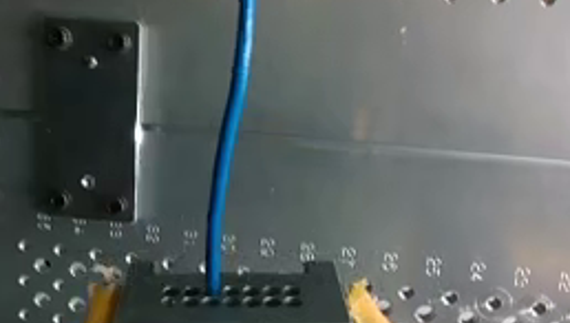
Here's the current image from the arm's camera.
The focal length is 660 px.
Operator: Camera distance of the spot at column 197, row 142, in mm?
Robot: 325 millimetres
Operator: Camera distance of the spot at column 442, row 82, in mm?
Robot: 311 millimetres
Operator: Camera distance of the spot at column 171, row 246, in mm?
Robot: 335 millimetres
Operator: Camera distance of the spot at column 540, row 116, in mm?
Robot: 310 millimetres
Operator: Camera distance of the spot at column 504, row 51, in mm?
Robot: 307 millimetres
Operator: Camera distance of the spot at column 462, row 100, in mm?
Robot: 312 millimetres
